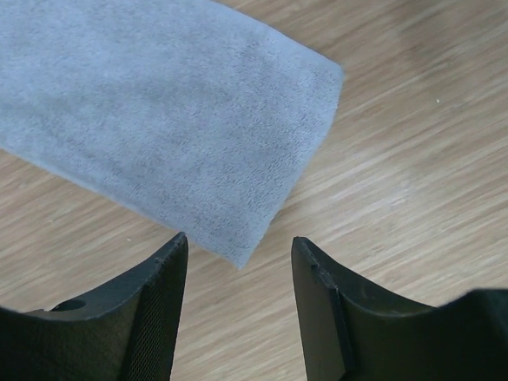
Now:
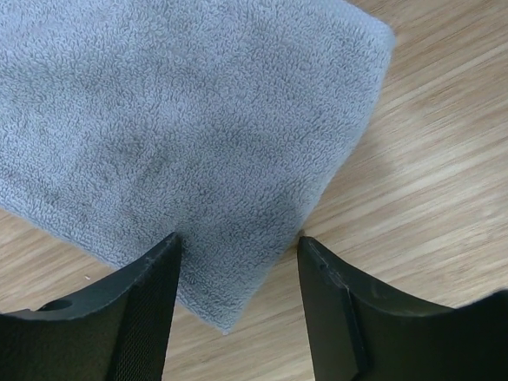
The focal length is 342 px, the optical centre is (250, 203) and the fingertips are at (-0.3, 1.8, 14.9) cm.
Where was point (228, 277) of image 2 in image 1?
[248, 227]
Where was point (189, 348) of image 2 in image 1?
[205, 292]
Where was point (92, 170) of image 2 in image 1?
[150, 154]
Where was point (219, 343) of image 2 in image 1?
[227, 287]
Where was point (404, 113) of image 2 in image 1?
[349, 121]
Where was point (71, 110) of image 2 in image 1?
[138, 114]
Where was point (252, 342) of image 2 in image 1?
[252, 284]
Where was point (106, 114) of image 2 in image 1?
[164, 117]
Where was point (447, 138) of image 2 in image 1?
[376, 137]
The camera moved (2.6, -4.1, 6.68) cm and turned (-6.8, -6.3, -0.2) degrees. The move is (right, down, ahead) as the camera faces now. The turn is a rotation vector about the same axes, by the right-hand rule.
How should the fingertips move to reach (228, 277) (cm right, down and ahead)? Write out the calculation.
Same point in image 1: (248, 227)
Lens distortion: small
Without the rotation = (248, 227) rotated by (6.8, 6.3, 0.2) degrees = (286, 186)
Shift in y = 186 - 277 = -91 px
Pixels from centre = 186 - 203 = -17 px
Depth = (focal length * move down - pixels from centre * move ahead) / shift = (342 * (-4.1) - (-17) * 6.68) / (-91) = (-1402.2 - (-113.56)) / (-91) = -1288.64 / (-91) = 14.2 cm
Right of the camera = (x - centre x) * depth / focal length = (228 - 250) * 14.2 / 342 = -0.9 cm
Down from the camera = (y - centre y) * depth / focal length = (277 - 203) * 14.2 / 342 = 3.1 cm
From the fingertips = (right, down, depth) - fingertips = (-0.9, 3.1, 14.2) - (-0.3, 1.8, 14.9) = (-0.6, 1.3, -0.7) cm
Would the fingertips close on that exact spot? yes
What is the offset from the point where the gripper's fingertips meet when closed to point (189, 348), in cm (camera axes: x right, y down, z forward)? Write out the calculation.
Same point in image 1: (205, 292)
Lens distortion: small
Without the rotation = (205, 292) rotated by (6.8, 6.3, 0.2) degrees = (243, 249)
Shift in y = 249 - 348 = -99 px
Pixels from centre = 249 - 203 = 46 px
Depth = (focal length * move down - pixels from centre * move ahead) / shift = (342 * (-4.1) - 46 * 6.68) / (-99) = (-1402.2 - 307.28) / (-99) = -1709.48 / (-99) = 17.3 cm
Right of the camera = (x - centre x) * depth / focal length = (189 - 250) * 17.3 / 342 = -3.1 cm
Down from the camera = (y - centre y) * depth / focal length = (348 - 203) * 17.3 / 342 = 7.3 cm
From the fingertips = (right, down, depth) - fingertips = (-3.1, 7.3, 17.3) - (-0.3, 1.8, 14.9) = (-2.8, 5.5, 2.4) cm
Would the fingertips close on that exact spot? no
